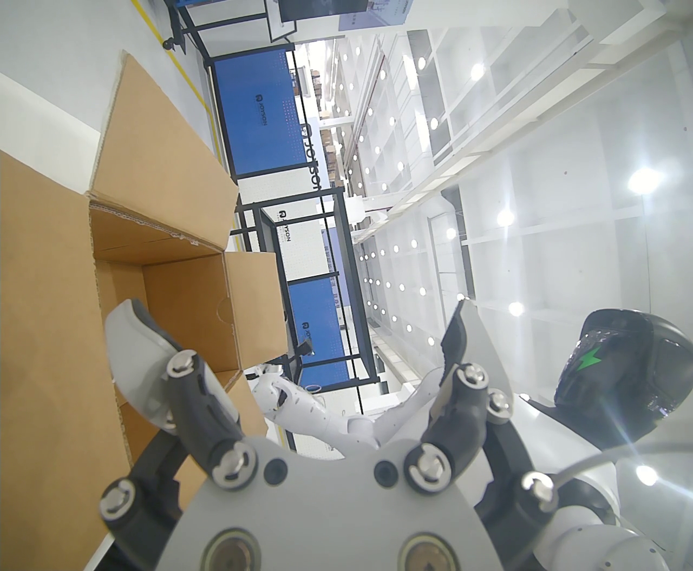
**Please report the distance between the lens and the spot at pixel (288, 104). Reply in plain English.**
It's 3.31 m away.

**Please tell me the depth of the spot at pixel (315, 25) as seen from the camera. Reply in plain English.**
The spot at pixel (315, 25) sits about 2.88 m away.

**Need the closer of the box at pixel (178, 281) and the spot at pixel (564, 289) to the camera. Reply in plain English.**
The box at pixel (178, 281) is the nearer one.

